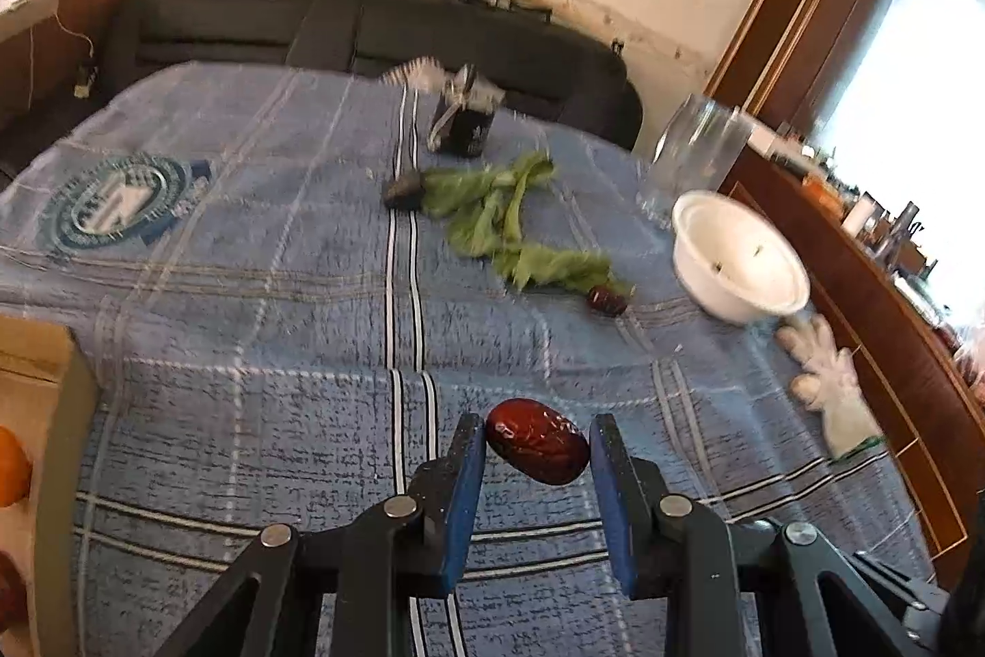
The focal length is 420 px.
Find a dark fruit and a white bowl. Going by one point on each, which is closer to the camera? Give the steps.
Dark fruit: at (530, 434), depth ≈ 11.5 cm
White bowl: at (735, 264), depth ≈ 39.0 cm
Depths: 11.5 < 39.0
Closer to the camera: dark fruit
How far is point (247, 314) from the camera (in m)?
0.18
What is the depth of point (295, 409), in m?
0.15
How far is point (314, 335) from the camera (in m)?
0.18
